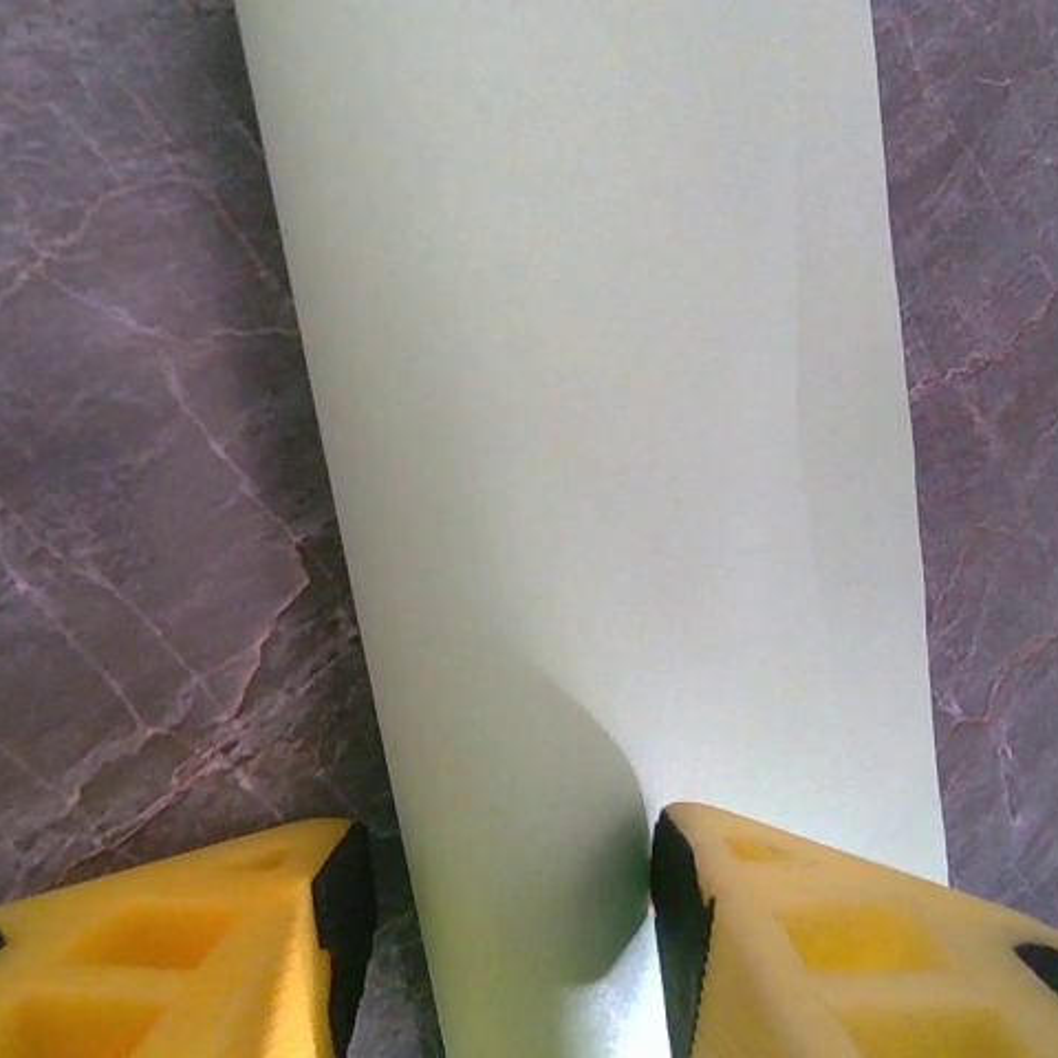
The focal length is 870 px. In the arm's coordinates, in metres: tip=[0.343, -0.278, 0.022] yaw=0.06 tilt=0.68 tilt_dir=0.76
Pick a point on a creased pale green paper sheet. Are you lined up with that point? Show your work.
Creased pale green paper sheet: at (589, 247)
Where the gripper would land if lowered vertically: (481, 846)
Offset right in the image ≈ 0.017 m
Offset up in the image ≈ 0.068 m
Image right, in the arm's axes = (cos(yaw), sin(yaw)) = (cos(0.06), sin(0.06)) = (0.998, 0.060)
Image up, in the arm's axes = (-sin(yaw), cos(yaw)) = (-0.060, 0.998)
Move = offset right × image right + offset up × image up = 0.017 × (0.998, 0.060) + 0.068 × (-0.060, 0.998) = (0.013, 0.069) m
Target = tip + move = (0.343, -0.278) + (0.013, 0.069) = (0.356, -0.209) m
Distance to move = √(0.013² + 0.069²) = 0.070 m
Lined up (within 0.02 m)? 0.070 ≥ 0.02, so no
